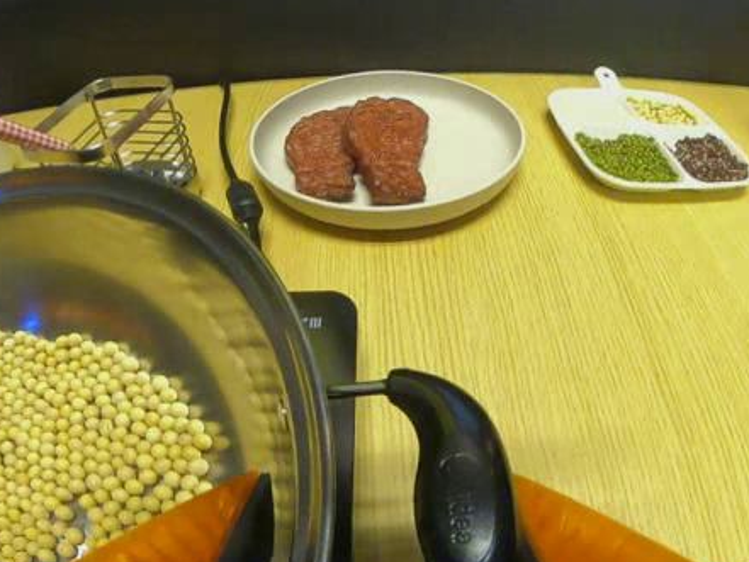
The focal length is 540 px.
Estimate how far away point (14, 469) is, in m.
0.176
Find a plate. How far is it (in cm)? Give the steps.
Position in the image: (471, 153)
Endpoints: (250, 151), (522, 151)
Size in pixels = 522 − 250 = 272 px
Real size ≈ 19.9 cm
Depth = focal length × real size / size in pixels = 540 × 19.9 / 272 = 39.5 cm
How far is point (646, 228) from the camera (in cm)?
33.3
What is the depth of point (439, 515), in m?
0.108
